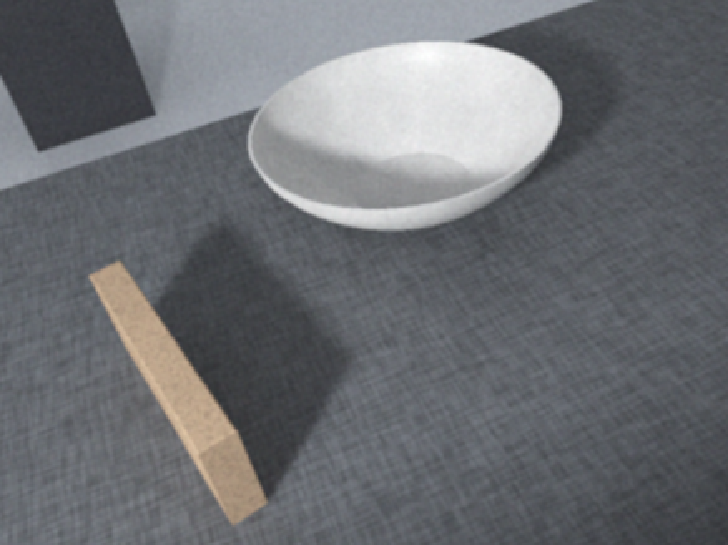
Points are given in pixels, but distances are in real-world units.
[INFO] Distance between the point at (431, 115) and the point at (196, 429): 35.9 cm
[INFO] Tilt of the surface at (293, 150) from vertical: 46°
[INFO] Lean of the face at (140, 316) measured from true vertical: 90°
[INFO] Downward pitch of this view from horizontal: 42°
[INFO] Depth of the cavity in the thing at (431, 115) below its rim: 6.6 cm
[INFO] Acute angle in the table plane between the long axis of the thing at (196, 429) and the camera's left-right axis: 56°
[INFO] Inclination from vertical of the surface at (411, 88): 46°
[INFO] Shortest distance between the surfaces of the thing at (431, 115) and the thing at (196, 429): 10.7 cm
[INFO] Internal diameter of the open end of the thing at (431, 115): 22.5 cm
